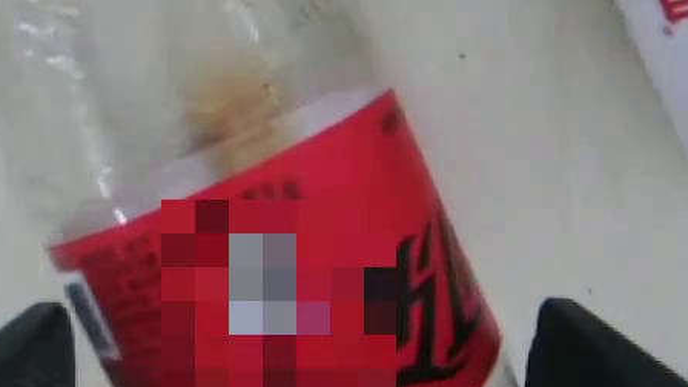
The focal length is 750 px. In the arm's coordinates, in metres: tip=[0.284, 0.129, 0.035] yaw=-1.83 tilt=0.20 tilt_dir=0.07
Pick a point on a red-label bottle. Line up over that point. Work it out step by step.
Red-label bottle: at (280, 352)
Spot straight below the gripper: (302, 353)
Offset right in the image: about -0.001 m
Offset up in the image: about 0.009 m
Image right, in the arm's axes = (cos(yaw), sin(yaw)) = (cos(-1.83), sin(-1.83)) = (-0.256, -0.967)
Image up, in the arm's axes = (-sin(yaw), cos(yaw)) = (0.967, -0.256)
Move = offset right * image right + offset up * image up = -0.001 * (-0.256, -0.967) + 0.009 * (0.967, -0.256) = (0.009, -0.001) m
Goal = tip + move = (0.284, 0.129) + (0.009, -0.001) = (0.293, 0.128) m
Distance to move = sqrt(0.009^2 + (-0.001)^2) = 0.009 m
Lined up before the move (within 0.02 m)? 0.009 < 0.02, so yes
